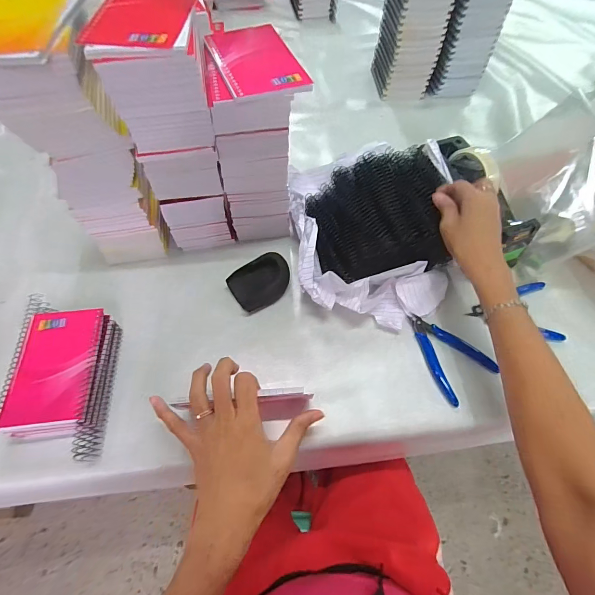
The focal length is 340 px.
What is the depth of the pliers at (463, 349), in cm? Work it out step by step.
Opposite edges: (409, 317), (498, 373)
Real span across the line of sight ~ 13.7 cm
Span in the image = sqrt((498 - 409)**2 + (373 - 317)**2) = 105 px
Distance from the camera = focal length * real span / span in the image = 340 * 13.7 / 105 = 44.4 cm
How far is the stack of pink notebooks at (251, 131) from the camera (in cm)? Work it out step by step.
Opposite edges: (252, 26), (278, 238)
Real span across the line of sight ~ 27.8 cm
Span in the image = sqrt((278 - 252)**2 + (238 - 26)**2) = 214 px
Distance from the camera = focal length * real span / span in the image = 340 * 27.8 / 214 = 44.2 cm
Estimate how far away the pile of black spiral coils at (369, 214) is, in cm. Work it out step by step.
Opposite edges: (305, 205), (446, 181)
Real span across the line of sight ~ 19.5 cm
Span in the image = sqrt((446 - 305)**2 + (205 - 181)**2) = 143 px
Distance from the camera = focal length * real span / span in the image = 340 * 19.5 / 143 = 46.4 cm
